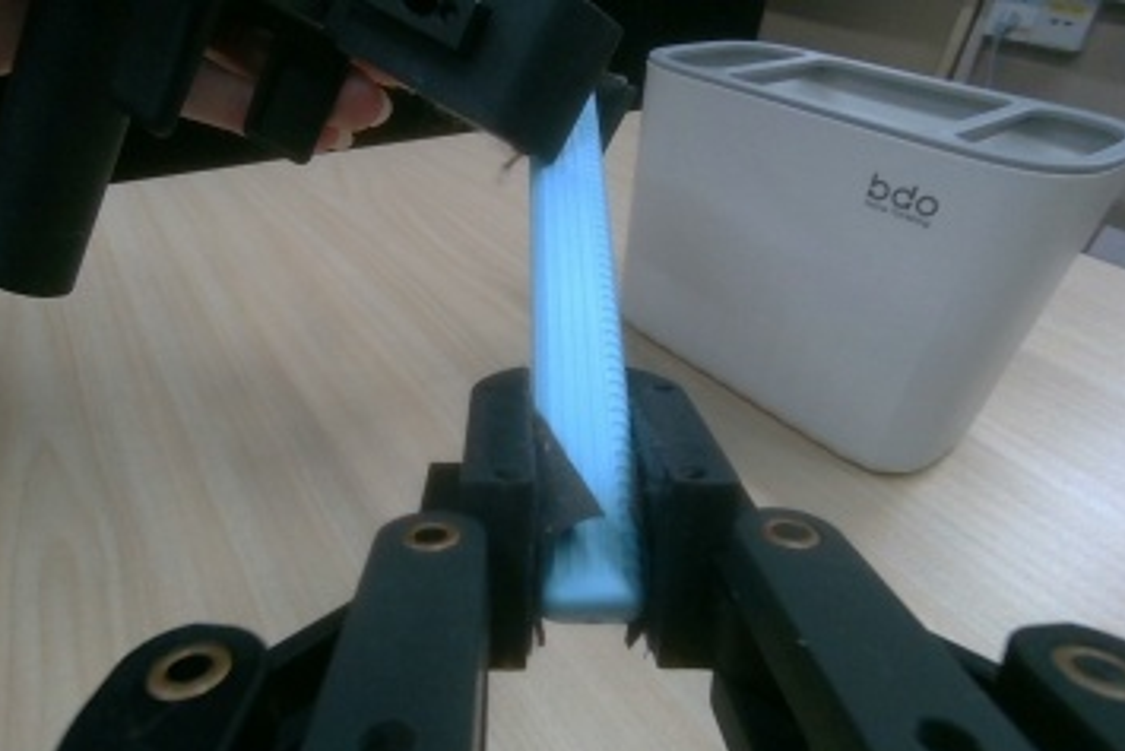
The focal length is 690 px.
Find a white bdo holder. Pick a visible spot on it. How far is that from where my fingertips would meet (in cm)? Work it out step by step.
Where the fingertips would meet: at (563, 420), depth ≈ 11.2 cm
White bdo holder: at (854, 286), depth ≈ 21.7 cm
Ahead = object depth - fingertip depth = 21.7 - 11.2 = 10.5 cm
Right of the fingertips ≈ 10.0 cm
Down from the fingertips ≈ -3.6 cm
Straight-line distance = √(ahead² + right² + down²) = √(10.5² + 10.0² + (-3.6)²) = 14.9 cm
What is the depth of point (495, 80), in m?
0.12
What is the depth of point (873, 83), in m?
0.26
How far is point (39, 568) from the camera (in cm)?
19.3
